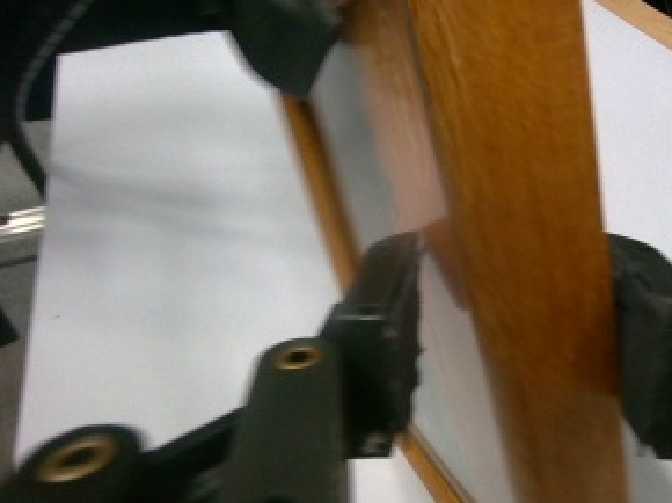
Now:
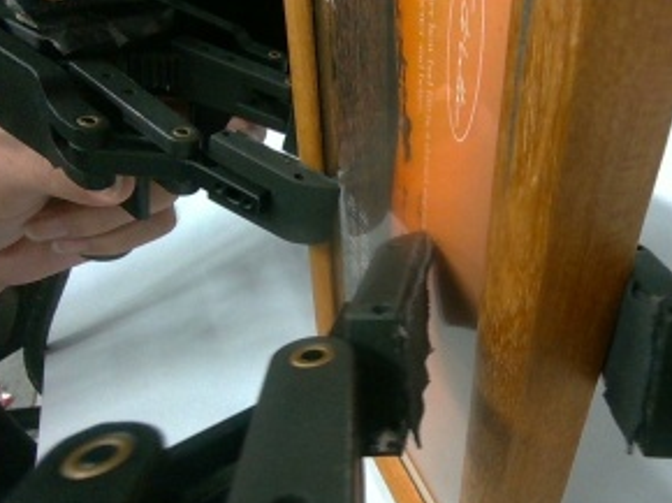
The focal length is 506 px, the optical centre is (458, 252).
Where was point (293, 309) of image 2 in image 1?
[310, 230]
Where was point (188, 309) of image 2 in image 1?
[206, 193]
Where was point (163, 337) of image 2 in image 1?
[177, 209]
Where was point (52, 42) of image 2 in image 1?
out of view
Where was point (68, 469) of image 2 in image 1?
on the gripper
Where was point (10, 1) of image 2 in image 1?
out of view
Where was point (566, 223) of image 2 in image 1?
moved
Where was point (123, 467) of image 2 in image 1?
on the gripper
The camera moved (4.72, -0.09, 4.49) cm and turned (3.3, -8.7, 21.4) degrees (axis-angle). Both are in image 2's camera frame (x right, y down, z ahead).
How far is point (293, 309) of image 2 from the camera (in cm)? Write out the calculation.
Same point in image 1: (310, 230)
Lens distortion: small
Corrected for the turn = (310, 230) rotated by (-3.3, 8.7, -21.4) degrees = (396, 299)
Shift in x = 396 - 293 = 103 px
Pixels from centre = 396 - 458 = -62 px
Depth = (focal length * move right - pixels from centre * move ahead) / shift = (506 * 4.72 - (-62) * 4.49) / 103 = (2388.32 - (-278.38)) / 103 = 2666.7 / 103 = 25.9 cm
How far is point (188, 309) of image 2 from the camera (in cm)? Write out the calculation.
Same point in image 1: (206, 193)
Lens distortion: small
Corrected for the turn = (206, 193) rotated by (-3.3, 8.7, -21.4) degrees = (296, 301)
Shift in x = 296 - 188 = 108 px
Pixels from centre = 296 - 458 = -162 px
Depth = (focal length * move right - pixels from centre * move ahead) / shift = (506 * 4.72 - (-162) * 4.49) / 108 = (2388.32 - (-727.38)) / 108 = 3115.7 / 108 = 28.8 cm
